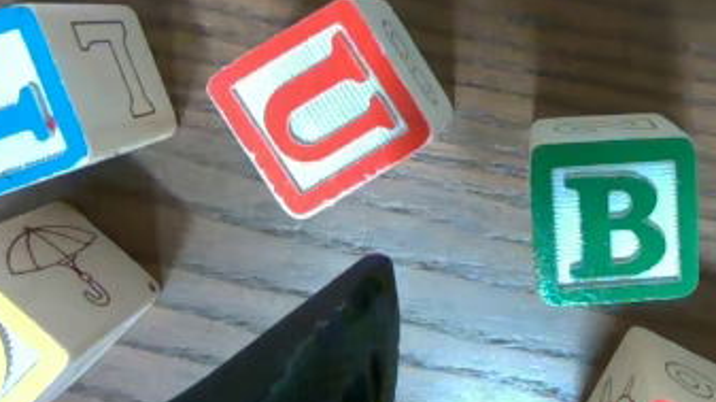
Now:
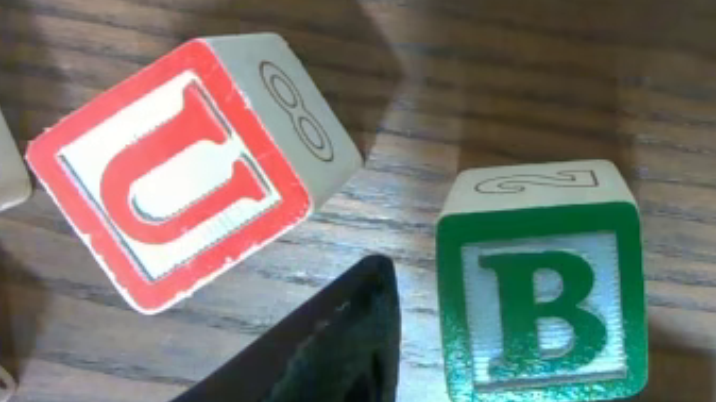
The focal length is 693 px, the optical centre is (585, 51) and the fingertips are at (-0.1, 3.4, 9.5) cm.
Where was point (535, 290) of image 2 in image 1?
[609, 208]
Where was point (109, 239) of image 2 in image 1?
[269, 156]
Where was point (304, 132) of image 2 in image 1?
[417, 79]
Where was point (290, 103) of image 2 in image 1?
[404, 55]
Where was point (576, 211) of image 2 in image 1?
[644, 144]
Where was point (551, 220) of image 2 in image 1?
[623, 150]
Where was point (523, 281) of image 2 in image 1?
[600, 200]
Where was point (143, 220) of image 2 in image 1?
[297, 142]
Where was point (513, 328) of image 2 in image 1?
[591, 238]
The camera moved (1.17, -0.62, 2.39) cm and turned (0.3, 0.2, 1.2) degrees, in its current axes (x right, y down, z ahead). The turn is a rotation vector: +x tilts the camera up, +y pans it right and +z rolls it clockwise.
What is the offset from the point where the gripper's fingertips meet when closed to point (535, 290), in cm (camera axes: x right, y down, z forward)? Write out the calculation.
In image 1: (609, 208)
Lens distortion: small
Corrected for the turn = (609, 208) rotated by (-0.3, -0.2, -1.2) degrees = (610, 211)
Disparity in y = 211 − 290 = -79 px
Pixels from centre = 211 − 51 = 160 px
Depth = (focal length × move down − pixels from centre × move ahead) / disparity = (693 × (-0.62) − 160 × 2.39) / (-79) = (-429.66 − 382.4) / (-79) = -812.06 / (-79) = 10.3 cm
Right of the camera = (x − centre x) × depth / focal length = (535 − 585) × 10.3 / 693 = -0.7 cm
Down from the camera = (y − centre y) × depth / focal length = (290 − 51) × 10.3 / 693 = 3.6 cm
Offset = (right, down, depth) − fingertips = (-0.7, 3.6, 10.3) − (-0.1, 3.4, 9.5) = (-0.6, 0.2, 0.8) cm
Between the fingers? maybe
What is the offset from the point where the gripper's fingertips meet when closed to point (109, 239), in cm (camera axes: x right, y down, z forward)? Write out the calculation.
In image 1: (269, 156)
Lens distortion: small
Corrected for the turn = (269, 156) rotated by (-0.3, -0.2, -1.2) degrees = (268, 167)
Disparity in x = 268 − 109 = 159 px
Pixels from centre = 268 − 585 = -317 px
Depth = (focal length × move right − pixels from centre × move ahead) / disparity = (693 × 1.17 − (-317) × 2.39) / 159 = (810.81 − (-757.63)) / 159 = 1568.44 / 159 = 9.9 cm
Right of the camera = (x − centre x) × depth / focal length = (109 − 585) × 9.9 / 693 = -6.8 cm
Down from the camera = (y − centre y) × depth / focal length = (239 − 51) × 9.9 / 693 = 2.7 cm
Offset = (right, down, depth) − fingertips = (-6.8, 2.7, 9.9) − (-0.1, 3.4, 9.5) = (-6.7, -0.7, 0.4) cm
Between the fingers? no
